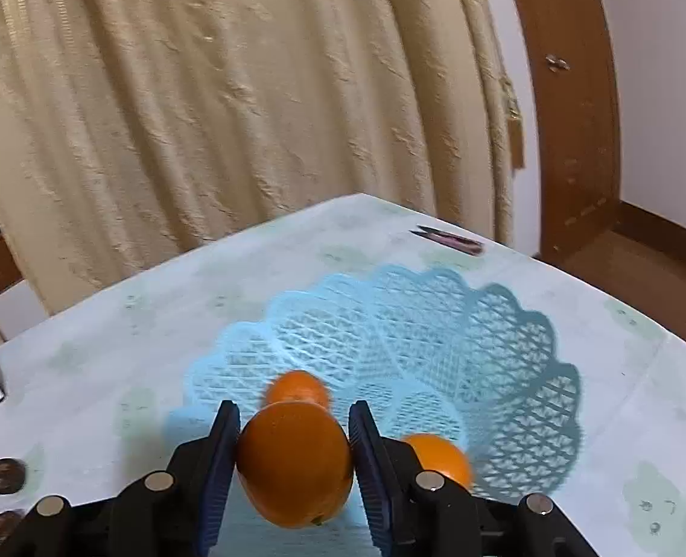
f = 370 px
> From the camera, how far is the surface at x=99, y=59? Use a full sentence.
Relative to the camera, the surface at x=99, y=59 sits at a depth of 0.51 metres.
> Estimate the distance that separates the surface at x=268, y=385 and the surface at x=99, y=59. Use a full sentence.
As the crow flies, the surface at x=268, y=385 to the surface at x=99, y=59 is 0.70 metres.
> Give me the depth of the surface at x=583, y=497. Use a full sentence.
From the lens, the surface at x=583, y=497 is about 0.14 metres away.
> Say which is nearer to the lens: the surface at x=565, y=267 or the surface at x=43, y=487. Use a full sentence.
Between the surface at x=43, y=487 and the surface at x=565, y=267, the nearer to the camera turns out to be the surface at x=43, y=487.
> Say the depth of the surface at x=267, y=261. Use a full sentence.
The distance between the lens and the surface at x=267, y=261 is 0.45 metres.
